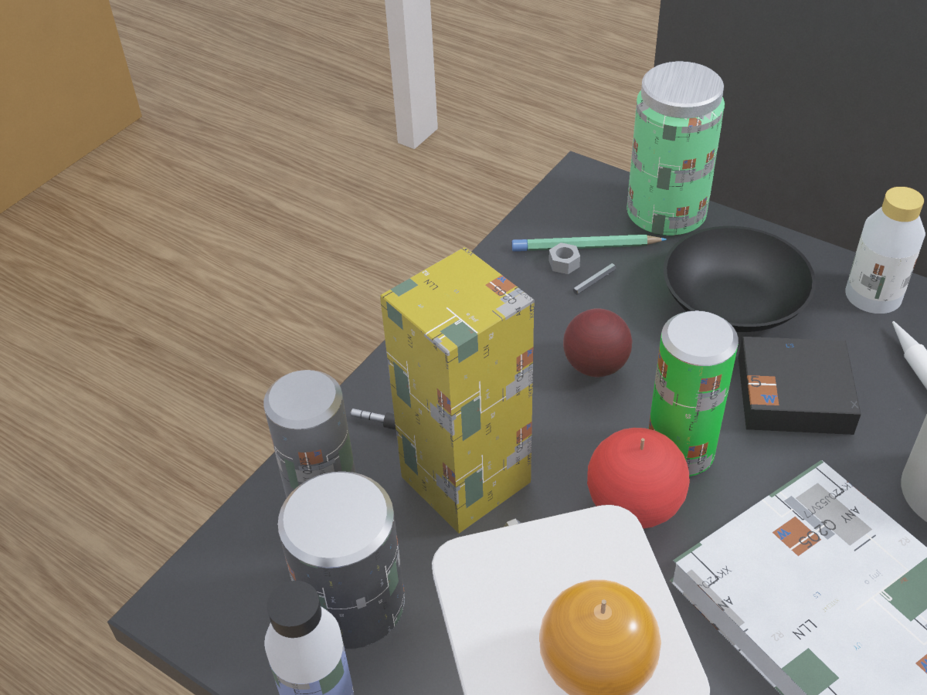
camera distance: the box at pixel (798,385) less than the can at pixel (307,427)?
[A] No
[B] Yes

A

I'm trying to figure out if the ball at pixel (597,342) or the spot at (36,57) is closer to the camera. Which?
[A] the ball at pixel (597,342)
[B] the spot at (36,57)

A

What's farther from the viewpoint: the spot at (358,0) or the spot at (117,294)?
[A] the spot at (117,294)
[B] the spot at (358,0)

B

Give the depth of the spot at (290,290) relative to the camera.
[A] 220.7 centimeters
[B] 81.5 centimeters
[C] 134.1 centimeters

A

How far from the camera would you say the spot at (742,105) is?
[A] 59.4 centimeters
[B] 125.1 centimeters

B

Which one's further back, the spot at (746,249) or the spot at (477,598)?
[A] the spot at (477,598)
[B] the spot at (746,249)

B

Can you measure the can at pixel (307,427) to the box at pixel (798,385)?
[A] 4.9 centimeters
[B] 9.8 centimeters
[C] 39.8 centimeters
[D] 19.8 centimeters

C

